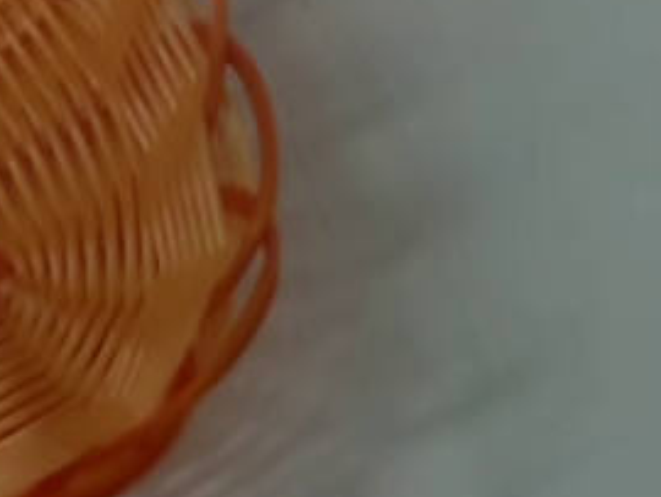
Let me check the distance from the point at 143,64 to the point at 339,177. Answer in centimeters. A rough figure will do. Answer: approx. 4 cm
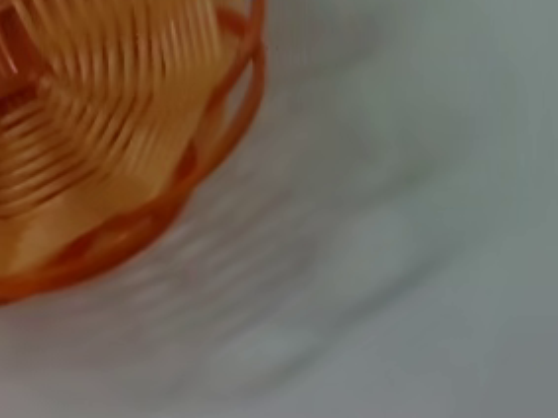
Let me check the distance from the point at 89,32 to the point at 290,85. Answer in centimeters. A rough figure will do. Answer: approx. 4 cm
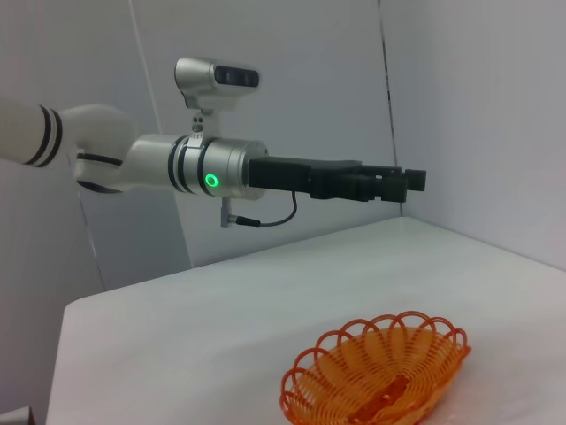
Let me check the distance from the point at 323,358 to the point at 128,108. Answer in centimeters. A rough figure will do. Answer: approx. 70 cm
